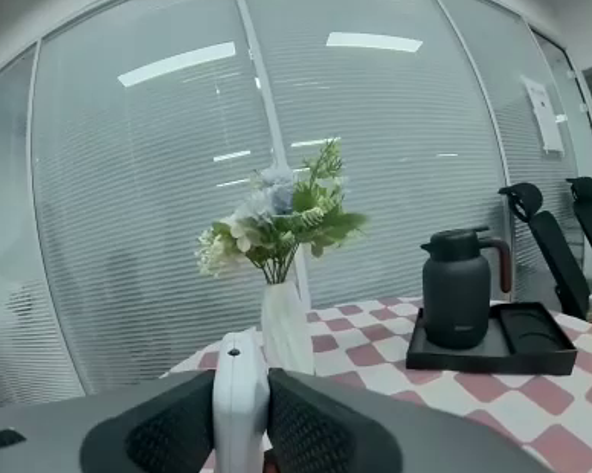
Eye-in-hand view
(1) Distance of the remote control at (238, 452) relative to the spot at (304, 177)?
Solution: approximately 240 millimeters
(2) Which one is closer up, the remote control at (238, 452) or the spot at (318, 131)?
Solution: the remote control at (238, 452)
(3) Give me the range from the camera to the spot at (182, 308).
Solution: approximately 755 millimeters
